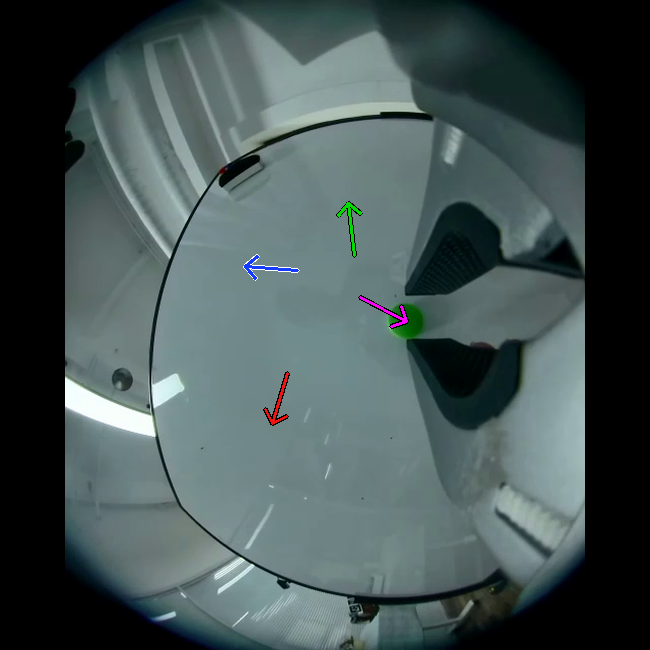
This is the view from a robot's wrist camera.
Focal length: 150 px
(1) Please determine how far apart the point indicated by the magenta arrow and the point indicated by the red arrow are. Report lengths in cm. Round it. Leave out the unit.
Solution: 17
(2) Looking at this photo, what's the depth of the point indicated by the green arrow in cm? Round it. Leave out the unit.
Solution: 16
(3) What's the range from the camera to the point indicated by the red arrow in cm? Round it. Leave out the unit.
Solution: 14
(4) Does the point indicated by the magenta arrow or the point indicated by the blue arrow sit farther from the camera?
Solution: point indicated by the blue arrow
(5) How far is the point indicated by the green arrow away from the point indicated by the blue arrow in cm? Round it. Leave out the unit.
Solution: 16
